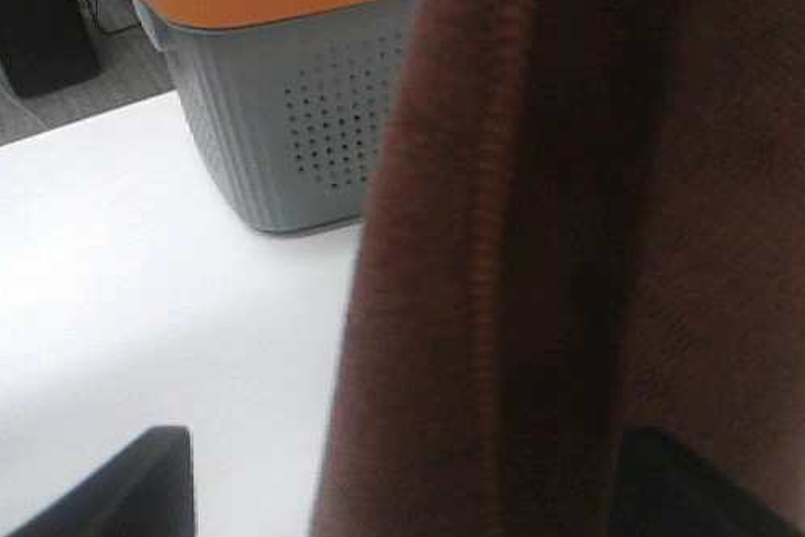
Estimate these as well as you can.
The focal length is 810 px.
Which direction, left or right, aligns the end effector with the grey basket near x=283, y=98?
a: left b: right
a: left
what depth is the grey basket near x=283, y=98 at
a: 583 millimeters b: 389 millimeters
b: 389 millimeters
